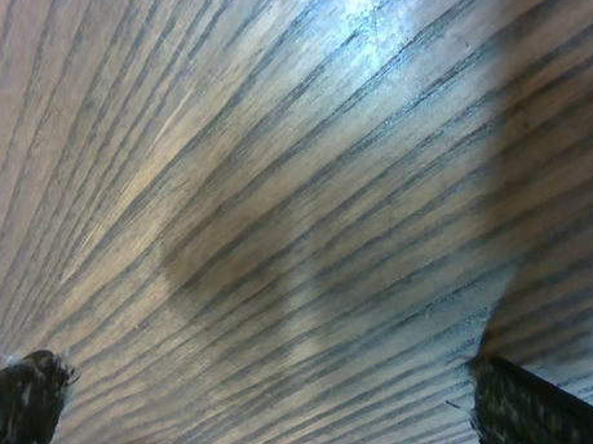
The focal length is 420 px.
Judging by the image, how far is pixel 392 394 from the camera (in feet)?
0.378

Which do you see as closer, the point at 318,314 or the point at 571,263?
the point at 571,263

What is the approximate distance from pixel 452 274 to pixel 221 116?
0.212 ft

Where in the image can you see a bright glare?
[384,12]

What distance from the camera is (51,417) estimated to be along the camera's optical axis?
0.285 ft

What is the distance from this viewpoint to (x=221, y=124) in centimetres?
10.0

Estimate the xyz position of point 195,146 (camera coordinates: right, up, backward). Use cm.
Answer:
(-2.6, 1.9, -10.5)

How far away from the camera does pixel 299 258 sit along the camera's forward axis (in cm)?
10.8

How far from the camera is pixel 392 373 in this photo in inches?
4.43

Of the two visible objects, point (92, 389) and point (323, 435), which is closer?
point (323, 435)

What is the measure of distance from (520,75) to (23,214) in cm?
14.9

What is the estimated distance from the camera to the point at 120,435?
17.6 centimetres

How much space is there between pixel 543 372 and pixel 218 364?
0.296ft

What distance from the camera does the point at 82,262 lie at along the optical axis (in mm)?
138

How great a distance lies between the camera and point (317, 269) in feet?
0.352

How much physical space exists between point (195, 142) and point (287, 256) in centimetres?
3.7

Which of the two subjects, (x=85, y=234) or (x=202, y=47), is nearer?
(x=202, y=47)

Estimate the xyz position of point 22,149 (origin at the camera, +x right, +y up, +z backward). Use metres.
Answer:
(-0.086, 0.023, -0.126)
